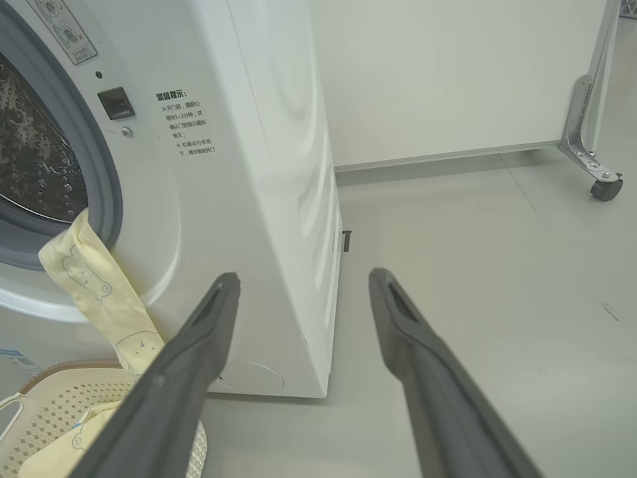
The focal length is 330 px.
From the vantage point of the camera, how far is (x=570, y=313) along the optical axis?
57.0 cm

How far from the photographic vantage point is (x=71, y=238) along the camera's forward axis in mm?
349

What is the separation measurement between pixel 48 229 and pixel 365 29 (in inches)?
27.28

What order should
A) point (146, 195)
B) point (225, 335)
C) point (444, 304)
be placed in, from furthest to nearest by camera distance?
point (444, 304) → point (146, 195) → point (225, 335)

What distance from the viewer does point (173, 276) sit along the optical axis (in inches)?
13.41

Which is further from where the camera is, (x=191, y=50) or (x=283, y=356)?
(x=283, y=356)

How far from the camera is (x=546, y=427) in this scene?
0.442 m

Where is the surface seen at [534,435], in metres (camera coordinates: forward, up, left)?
(0.437, -0.267, -0.293)

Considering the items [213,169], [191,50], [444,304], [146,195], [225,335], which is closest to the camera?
[225,335]

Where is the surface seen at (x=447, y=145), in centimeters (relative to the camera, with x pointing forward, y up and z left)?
(85.3, 24.3, -33.8)

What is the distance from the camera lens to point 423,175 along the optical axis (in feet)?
3.218

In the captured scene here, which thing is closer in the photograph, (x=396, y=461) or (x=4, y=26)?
(x=4, y=26)

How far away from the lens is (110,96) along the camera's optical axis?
0.795 ft

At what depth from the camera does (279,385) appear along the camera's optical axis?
0.478 meters

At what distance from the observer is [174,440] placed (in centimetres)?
6.0

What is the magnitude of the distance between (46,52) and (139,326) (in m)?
0.294

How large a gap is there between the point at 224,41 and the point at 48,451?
1.919 ft

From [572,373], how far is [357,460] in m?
0.351

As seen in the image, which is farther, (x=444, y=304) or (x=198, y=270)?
(x=444, y=304)

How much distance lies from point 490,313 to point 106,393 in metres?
0.674

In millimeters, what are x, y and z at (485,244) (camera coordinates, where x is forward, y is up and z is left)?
(727, -13, -370)

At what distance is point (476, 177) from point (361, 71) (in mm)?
445

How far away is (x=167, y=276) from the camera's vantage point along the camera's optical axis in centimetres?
34.7
